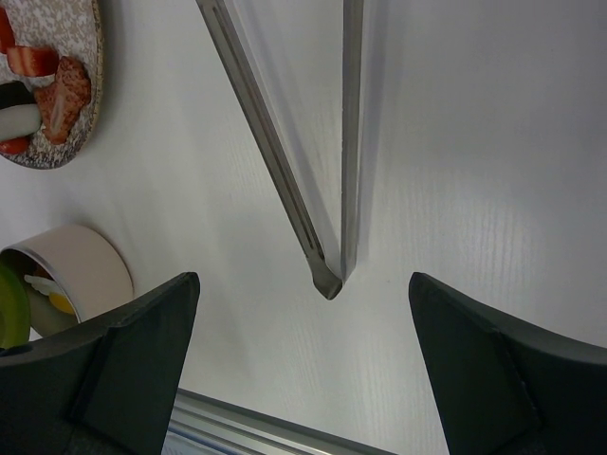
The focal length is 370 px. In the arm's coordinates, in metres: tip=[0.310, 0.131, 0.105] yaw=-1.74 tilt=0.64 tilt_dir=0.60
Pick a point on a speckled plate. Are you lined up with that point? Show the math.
Speckled plate: pixel (66, 26)
Spot straight below the gripper: (374, 206)
Gap right in the picture ~ -0.233 m
Gap up in the picture ~ 0.105 m
Picture right, in the arm's axes = (cos(yaw), sin(yaw)) = (cos(-1.74), sin(-1.74)) = (-0.168, -0.986)
Picture up, in the arm's axes = (-sin(yaw), cos(yaw)) = (0.986, -0.168)
Move = gap right * picture right + gap up * picture up = -0.233 * (-0.168, -0.986) + 0.105 * (0.986, -0.168) = (0.143, 0.212) m
Goal = tip + move = (0.310, 0.131) + (0.143, 0.212) = (0.453, 0.343) m
Length of the move = sqrt(0.143**2 + 0.212**2) = 0.256 m
Lined up (within 0.02 m)? 0.256 >= 0.02, so no
